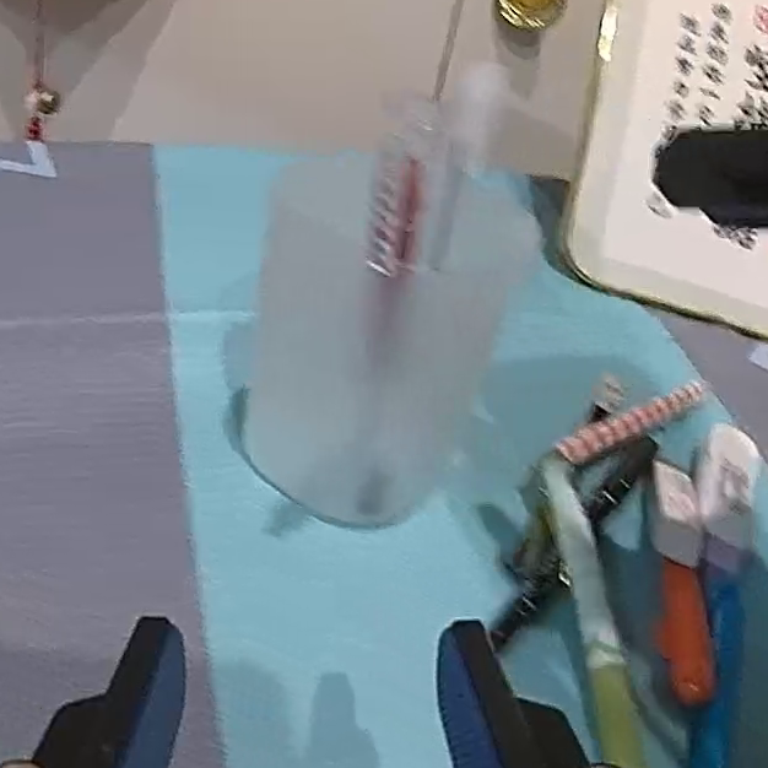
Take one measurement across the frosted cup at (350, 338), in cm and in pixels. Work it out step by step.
Real size: about 6.7 cm
Endpoints: (257, 318), (486, 369)
Size in pixels = sqrt((486 - 257)^2 + (369 - 318)^2) = 235 px
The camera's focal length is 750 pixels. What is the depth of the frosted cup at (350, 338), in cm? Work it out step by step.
Distance = focal length * real size / size in pixels = 750 * 6.7 / 235 = 21.4 cm
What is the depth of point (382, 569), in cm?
22.7
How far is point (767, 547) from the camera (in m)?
0.261
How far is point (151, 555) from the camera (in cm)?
21.6
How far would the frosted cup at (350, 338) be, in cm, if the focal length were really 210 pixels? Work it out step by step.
Distance = focal length * real size / size in pixels = 210 * 6.7 / 235 = 6.0 cm
